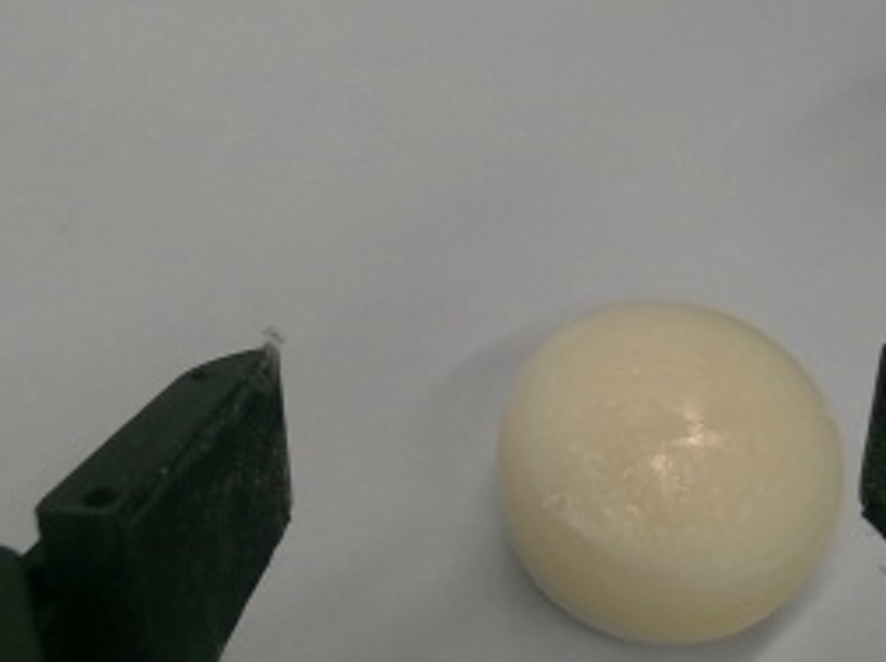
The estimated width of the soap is 2.5 in.
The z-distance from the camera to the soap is 5.4 in.
